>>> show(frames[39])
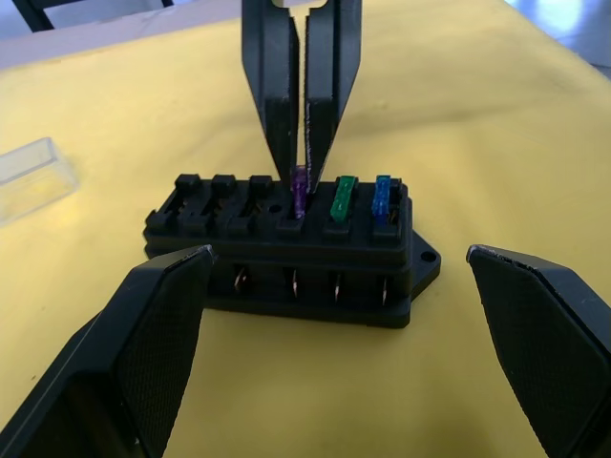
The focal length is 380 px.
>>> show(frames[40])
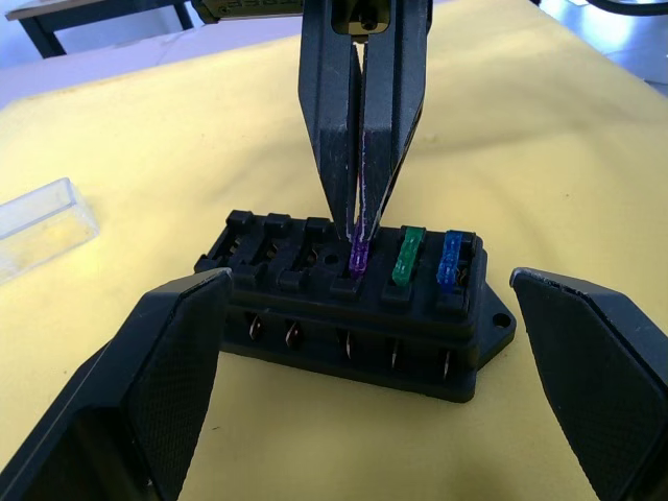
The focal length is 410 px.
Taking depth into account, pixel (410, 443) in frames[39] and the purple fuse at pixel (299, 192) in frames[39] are 81 millimeters apart.
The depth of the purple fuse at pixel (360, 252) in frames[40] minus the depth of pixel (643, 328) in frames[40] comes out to 58 millimeters.
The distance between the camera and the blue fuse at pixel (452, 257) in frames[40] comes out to 116 millimeters.
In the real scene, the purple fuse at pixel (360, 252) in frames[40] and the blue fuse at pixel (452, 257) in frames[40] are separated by 27 millimeters, point to point.
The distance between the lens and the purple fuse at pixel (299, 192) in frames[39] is 129 millimeters.
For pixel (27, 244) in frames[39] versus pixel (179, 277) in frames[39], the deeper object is pixel (27, 244) in frames[39].
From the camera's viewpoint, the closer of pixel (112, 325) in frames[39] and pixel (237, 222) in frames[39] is pixel (112, 325) in frames[39].
